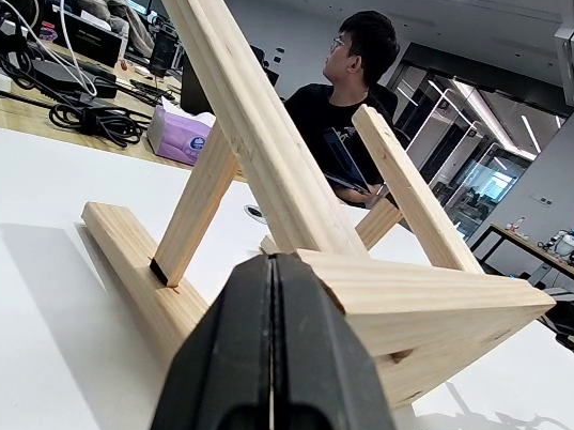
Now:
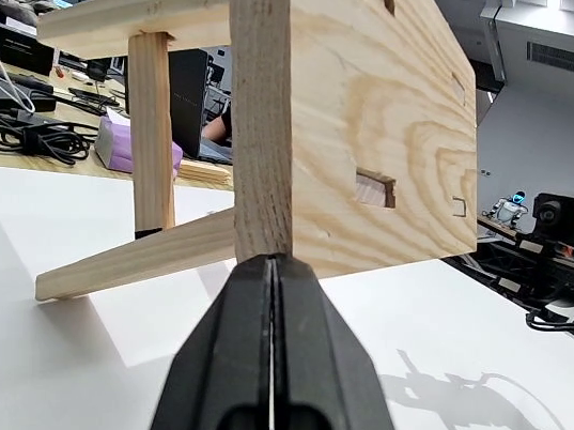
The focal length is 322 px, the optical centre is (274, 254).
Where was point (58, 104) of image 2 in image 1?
[118, 92]
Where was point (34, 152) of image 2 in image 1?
[92, 132]
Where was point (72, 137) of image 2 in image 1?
[127, 122]
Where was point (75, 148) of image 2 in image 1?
[128, 132]
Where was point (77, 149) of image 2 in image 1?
[130, 133]
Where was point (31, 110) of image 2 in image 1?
[93, 94]
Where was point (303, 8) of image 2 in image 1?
out of view
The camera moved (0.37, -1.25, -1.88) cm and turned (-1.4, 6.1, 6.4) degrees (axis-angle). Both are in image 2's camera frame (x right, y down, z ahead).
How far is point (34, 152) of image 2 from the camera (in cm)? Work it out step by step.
Same point in image 1: (92, 132)
Lens distortion: small
Corrected for the turn = (92, 132) rotated by (1.4, -6.1, -6.4) degrees = (27, 139)
Disparity in y = 139 - 152 = -13 px
Pixels from centre = 139 - 254 = -115 px
Depth = (focal length * move down - pixels from centre * move ahead) / disparity = (322 * (-1.25) - (-115) * (-1.88)) / (-13) = (-402.5 - 216.2) / (-13) = -618.7 / (-13) = 47.6 cm
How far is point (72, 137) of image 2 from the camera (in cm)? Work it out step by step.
Same point in image 1: (127, 122)
Lens distortion: small
Corrected for the turn = (127, 122) rotated by (1.4, -6.1, -6.4) degrees = (66, 125)
Disparity in y = 125 - 137 = -12 px
Pixels from centre = 125 - 254 = -129 px
Depth = (focal length * move down - pixels from centre * move ahead) / disparity = (322 * (-1.25) - (-129) * (-1.88)) / (-12) = (-402.5 - 242.52) / (-12) = -645.02 / (-12) = 53.8 cm
